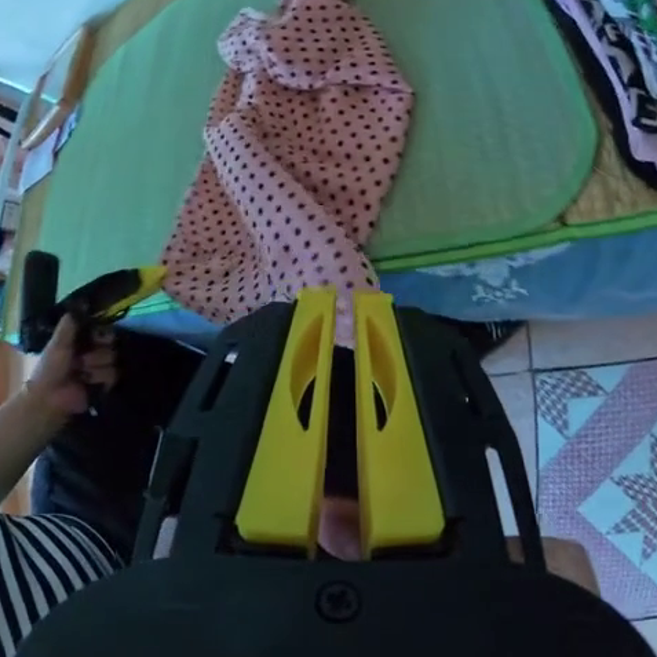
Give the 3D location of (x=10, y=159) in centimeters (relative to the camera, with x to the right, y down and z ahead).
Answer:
(-163.4, -82.8, 147.0)

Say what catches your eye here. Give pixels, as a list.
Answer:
- dress (295, 170)

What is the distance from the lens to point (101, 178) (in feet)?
3.388

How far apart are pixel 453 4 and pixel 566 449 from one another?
125.1 centimetres

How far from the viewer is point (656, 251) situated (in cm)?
39.5

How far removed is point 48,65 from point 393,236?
220.3cm

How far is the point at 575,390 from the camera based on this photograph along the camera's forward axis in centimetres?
109.3

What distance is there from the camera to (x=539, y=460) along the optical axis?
1.129 metres

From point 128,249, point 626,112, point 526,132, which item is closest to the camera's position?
point 626,112

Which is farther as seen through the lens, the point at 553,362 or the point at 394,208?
the point at 553,362

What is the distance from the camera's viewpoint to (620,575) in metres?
0.938

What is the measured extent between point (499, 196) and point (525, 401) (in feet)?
3.047

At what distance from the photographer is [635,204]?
1.205 feet

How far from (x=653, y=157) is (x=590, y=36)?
19.1 centimetres

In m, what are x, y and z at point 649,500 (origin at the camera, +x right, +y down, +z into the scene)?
(1.036, 0.581, 0.932)

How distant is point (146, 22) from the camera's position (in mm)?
1044

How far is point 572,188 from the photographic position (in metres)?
0.408
